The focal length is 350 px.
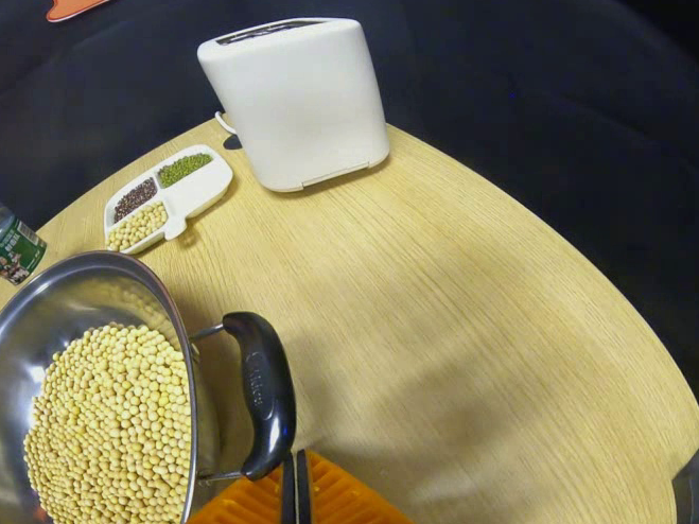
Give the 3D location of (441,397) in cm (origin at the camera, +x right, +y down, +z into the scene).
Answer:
(5.4, 8.2, 17.0)

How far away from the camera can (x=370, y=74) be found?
22.9 cm

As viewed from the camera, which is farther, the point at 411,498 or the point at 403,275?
the point at 403,275

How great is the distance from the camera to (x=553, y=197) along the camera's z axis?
62.0 centimetres

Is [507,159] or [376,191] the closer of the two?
[376,191]

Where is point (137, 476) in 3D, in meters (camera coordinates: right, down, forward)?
(-0.127, 0.149, 0.138)

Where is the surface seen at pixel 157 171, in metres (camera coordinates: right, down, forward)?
(-0.237, -0.142, 0.373)

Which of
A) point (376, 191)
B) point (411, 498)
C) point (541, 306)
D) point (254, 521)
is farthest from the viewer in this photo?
point (376, 191)

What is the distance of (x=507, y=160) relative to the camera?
66.2 cm

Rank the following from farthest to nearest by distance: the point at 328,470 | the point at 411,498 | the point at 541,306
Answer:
1. the point at 541,306
2. the point at 411,498
3. the point at 328,470

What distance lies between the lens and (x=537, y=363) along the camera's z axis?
0.174 metres

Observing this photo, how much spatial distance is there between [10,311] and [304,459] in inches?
11.41

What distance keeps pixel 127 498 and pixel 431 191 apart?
0.346 meters

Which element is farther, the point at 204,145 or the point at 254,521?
the point at 204,145

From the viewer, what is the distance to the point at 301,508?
80 mm

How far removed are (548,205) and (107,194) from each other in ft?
2.689

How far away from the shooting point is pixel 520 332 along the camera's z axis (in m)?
0.189

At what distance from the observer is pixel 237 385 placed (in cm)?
18.6

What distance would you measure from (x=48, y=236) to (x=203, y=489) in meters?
0.530

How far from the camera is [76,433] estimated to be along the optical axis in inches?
6.29

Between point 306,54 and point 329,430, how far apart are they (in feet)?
0.893

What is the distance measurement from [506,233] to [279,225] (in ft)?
0.596

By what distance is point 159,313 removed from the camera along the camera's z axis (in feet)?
0.659
